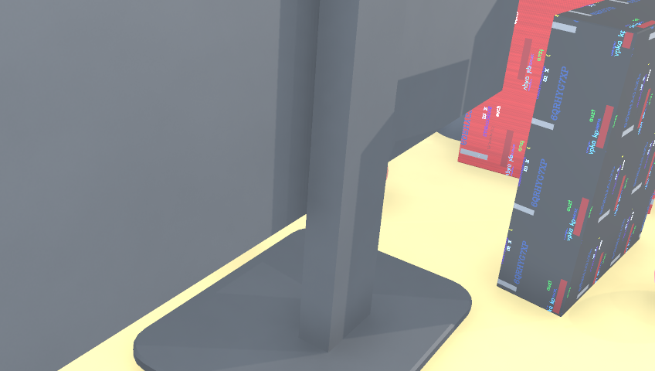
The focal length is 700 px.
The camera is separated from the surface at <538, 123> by 51.2 cm.
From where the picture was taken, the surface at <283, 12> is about 36.4 cm away.
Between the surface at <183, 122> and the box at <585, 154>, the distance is 30.0 cm.
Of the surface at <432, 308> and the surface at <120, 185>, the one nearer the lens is the surface at <120, 185>.
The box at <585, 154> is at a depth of 49.5 cm.
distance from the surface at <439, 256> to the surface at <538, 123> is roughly 16.0 cm
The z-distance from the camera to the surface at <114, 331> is 33.1 cm.
